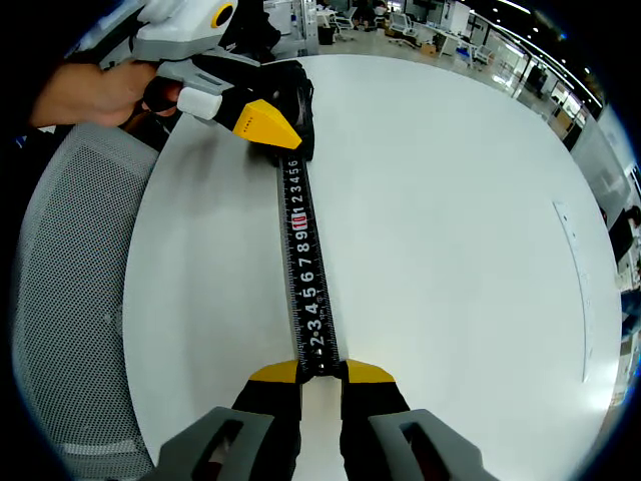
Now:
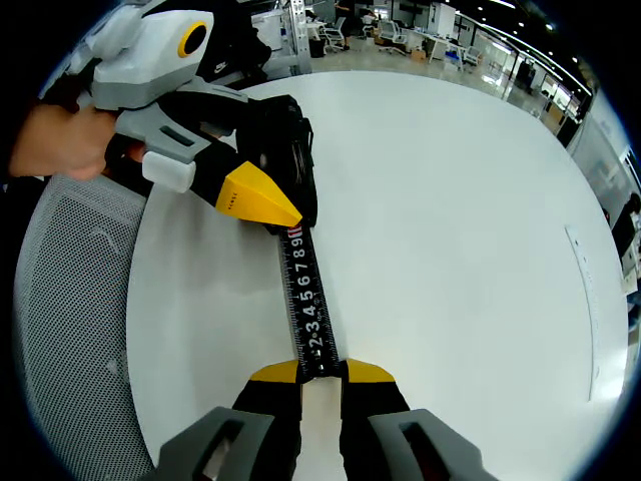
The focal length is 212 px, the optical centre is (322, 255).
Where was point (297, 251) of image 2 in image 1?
[293, 176]
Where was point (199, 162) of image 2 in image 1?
[225, 97]
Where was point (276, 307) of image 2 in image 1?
[270, 230]
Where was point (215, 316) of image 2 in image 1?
[213, 240]
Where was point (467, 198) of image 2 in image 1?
[451, 162]
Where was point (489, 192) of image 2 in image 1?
[474, 161]
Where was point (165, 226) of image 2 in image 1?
[175, 172]
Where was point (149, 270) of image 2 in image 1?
[156, 208]
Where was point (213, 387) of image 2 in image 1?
[200, 308]
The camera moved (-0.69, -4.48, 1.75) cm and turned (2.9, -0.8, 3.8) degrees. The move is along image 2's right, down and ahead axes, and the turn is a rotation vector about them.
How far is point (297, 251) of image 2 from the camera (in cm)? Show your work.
Same point in image 1: (293, 176)
Lens distortion: small
Without the rotation = (293, 176) rotated by (-2.9, 0.8, -3.8) degrees = (292, 190)
Shift in y = 190 - 251 = -61 px
Pixels from centre = 190 - 255 = -65 px
Depth = (focal length * move down - pixels from centre * move ahead) / shift = (212 * (-4.48) - (-65) * 1.75) / (-61) = (-949.76 - (-113.75)) / (-61) = -836.01 / (-61) = 13.7 cm
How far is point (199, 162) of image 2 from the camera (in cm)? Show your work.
Same point in image 1: (225, 97)
Lens distortion: too large to triangulate
Estimated depth: about 9.2 cm
